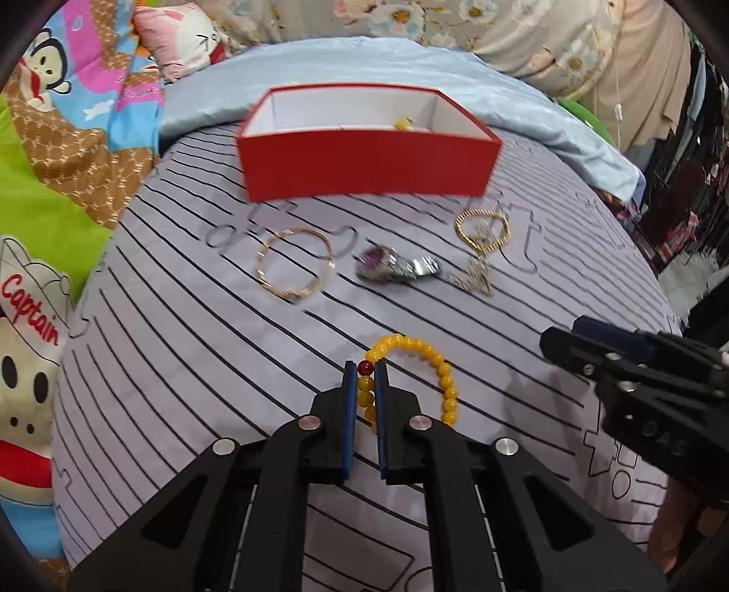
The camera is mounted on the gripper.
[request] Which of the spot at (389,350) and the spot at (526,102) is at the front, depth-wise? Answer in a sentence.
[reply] Of the spot at (389,350) and the spot at (526,102), the lower depth value goes to the spot at (389,350).
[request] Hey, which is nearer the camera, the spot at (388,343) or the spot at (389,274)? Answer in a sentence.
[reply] Of the spot at (388,343) and the spot at (389,274), the camera is closer to the spot at (388,343).
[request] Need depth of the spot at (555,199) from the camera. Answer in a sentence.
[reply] From the lens, the spot at (555,199) is about 27.6 cm away.
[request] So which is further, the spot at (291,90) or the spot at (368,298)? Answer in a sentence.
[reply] Comparing the spot at (291,90) with the spot at (368,298), the object at greater depth is the spot at (291,90).
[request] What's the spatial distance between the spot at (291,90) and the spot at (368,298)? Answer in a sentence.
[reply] The spot at (368,298) lies at a distance from the spot at (291,90) of about 29.9 cm.
